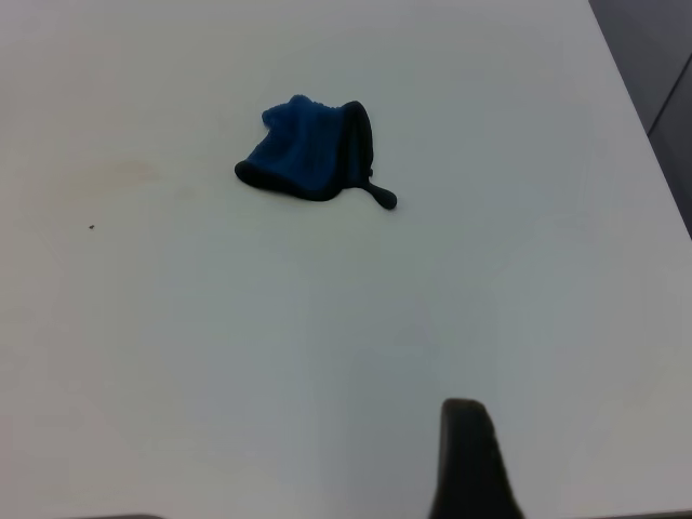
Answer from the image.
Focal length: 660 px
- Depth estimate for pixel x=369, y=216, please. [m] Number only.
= 0.581
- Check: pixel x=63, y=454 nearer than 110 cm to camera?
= yes
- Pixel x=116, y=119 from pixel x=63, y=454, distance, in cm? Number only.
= 32.8
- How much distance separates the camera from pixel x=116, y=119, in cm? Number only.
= 64.3
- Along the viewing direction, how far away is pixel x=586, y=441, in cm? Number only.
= 47.1
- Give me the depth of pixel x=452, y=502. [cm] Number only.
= 8.7
